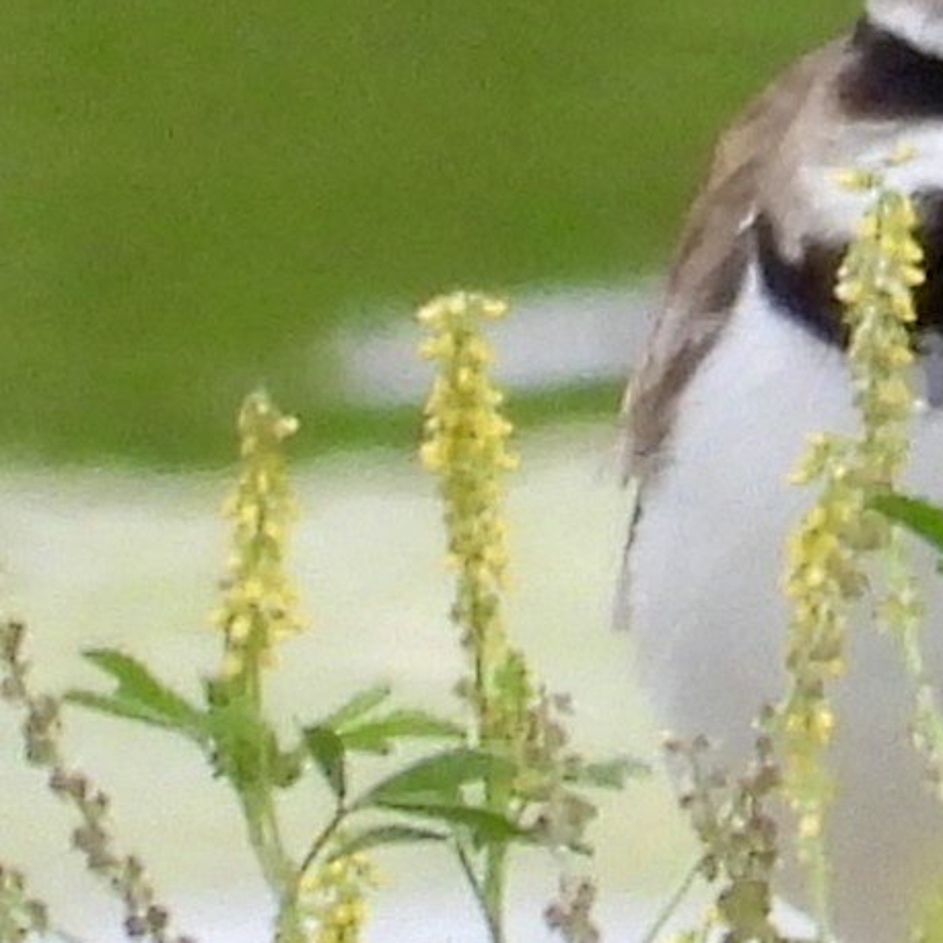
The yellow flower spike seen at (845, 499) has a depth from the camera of 47.4 centimetres.
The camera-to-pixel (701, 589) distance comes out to 61.8 centimetres.
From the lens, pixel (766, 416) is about 61.1 centimetres away.
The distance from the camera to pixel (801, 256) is 61.4 centimetres.
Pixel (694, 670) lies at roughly 62.0 centimetres from the camera.
